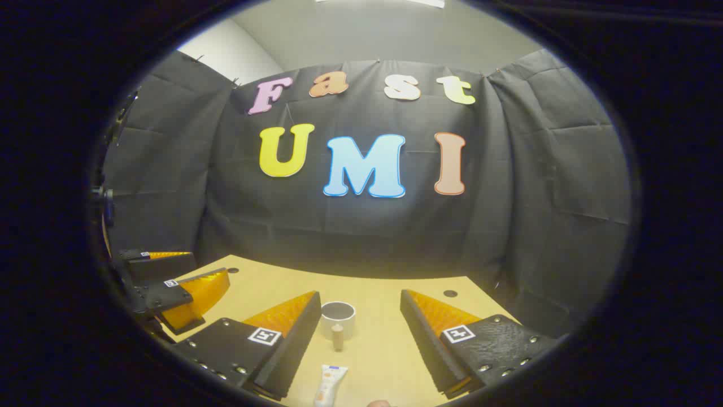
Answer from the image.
Less than 23 centimeters between the lens and the desktop located at <373, 293>? (Y/N)

N

What's the camera's distance to point <232, 227>, in centimeters? Leave out the unit.

81.9

For my depth test, please say which of point <466, 310> and point <462, 233> is the farther object.

point <462, 233>

